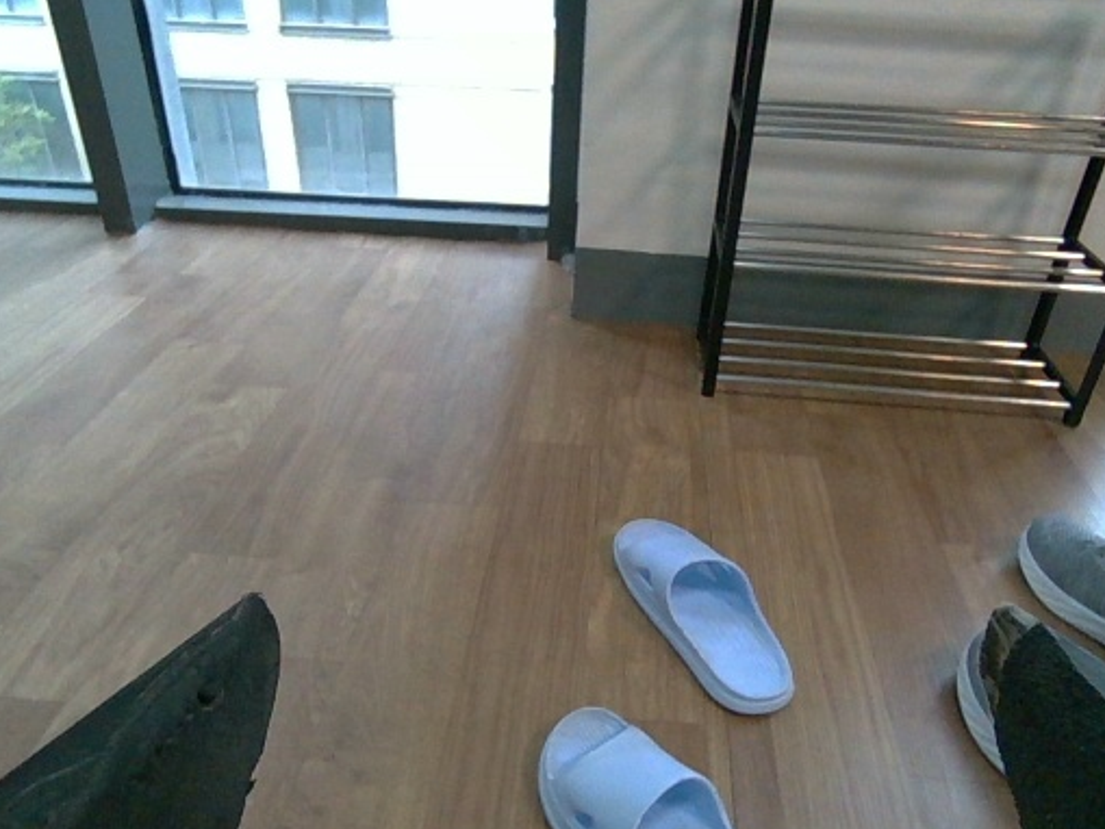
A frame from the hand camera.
For a 0.05 metres opening, is the pale blue slide slipper located at (697, 595) narrow enough?
No
What's the biggest dimension of the pale blue slide slipper located at (697, 595), in m? Roughly is fine.
0.22 metres
Which of the rack located at (880, 376) and the pale blue slide slipper located at (697, 595) is at the greater distance from the camera?
The rack
